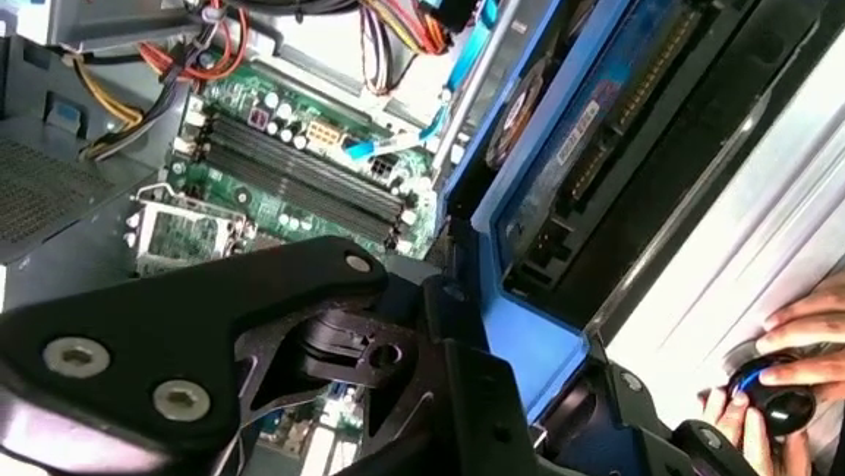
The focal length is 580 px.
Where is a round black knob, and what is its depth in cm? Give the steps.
Pixel: (788, 406)
Edges: (754, 359), (790, 432)
Apparent size = √((790 - 754)² + (432 - 359)²) = 81 px
Actual size ≈ 6.3 cm
Distance = focal length · actual size / apparent size = 580 · 6.3 / 81 = 45.1 cm
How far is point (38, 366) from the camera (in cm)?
6.1
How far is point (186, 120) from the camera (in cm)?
34.8
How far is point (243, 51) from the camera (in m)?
0.333
